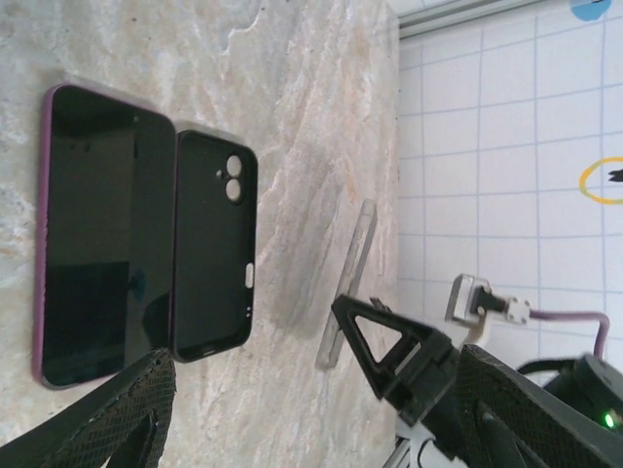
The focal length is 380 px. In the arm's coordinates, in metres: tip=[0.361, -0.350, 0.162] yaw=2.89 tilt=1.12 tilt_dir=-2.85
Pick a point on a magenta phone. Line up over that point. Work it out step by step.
Magenta phone: at (107, 173)
Where the gripper would land: (22, 310)
Offset right in the picture ≈ 0.034 m
Offset up in the picture ≈ 0.067 m
Picture right, in the arm's axes = (cos(yaw), sin(yaw)) = (cos(2.89), sin(2.89)) = (-0.969, 0.249)
Picture up, in the arm's axes = (-sin(yaw), cos(yaw)) = (-0.249, -0.969)
Move = offset right × picture right + offset up × picture up = 0.034 × (-0.969, 0.249) + 0.067 × (-0.249, -0.969) = (-0.050, -0.056) m
New position = tip + move = (0.361, -0.350) + (-0.050, -0.056) = (0.311, -0.406) m
Distance to move = √((-0.050)² + (-0.056)²) = 0.075 m
Lined up already (within 0.02 m)? 0.075 ≥ 0.02, so no
